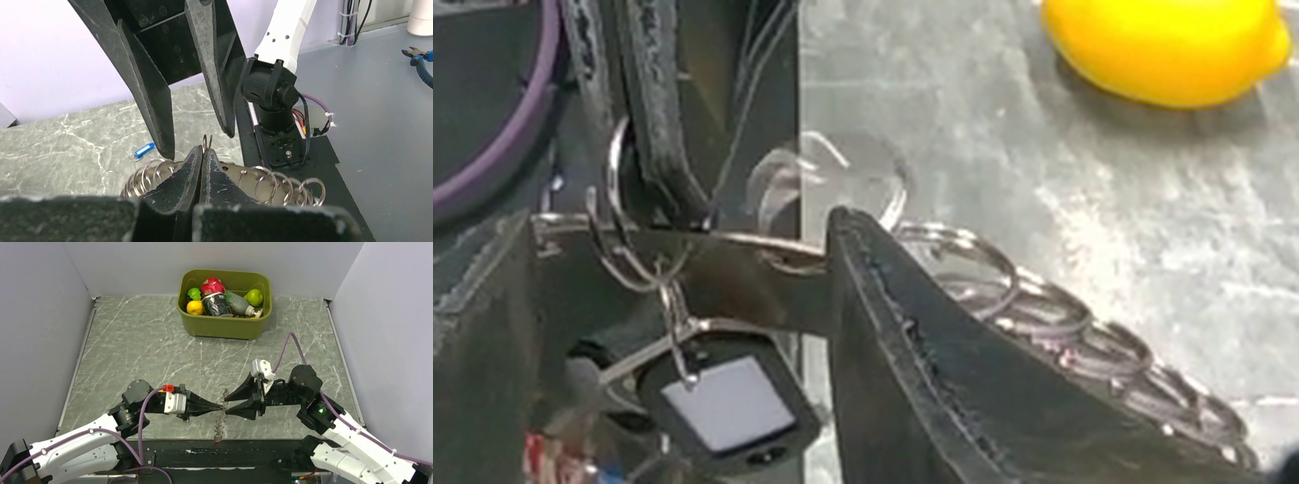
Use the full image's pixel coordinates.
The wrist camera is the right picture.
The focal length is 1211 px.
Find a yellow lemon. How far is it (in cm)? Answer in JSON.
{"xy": [1165, 13], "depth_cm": 43.4}
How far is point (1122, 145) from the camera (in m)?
0.466
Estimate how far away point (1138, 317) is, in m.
0.424
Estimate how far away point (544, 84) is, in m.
0.511
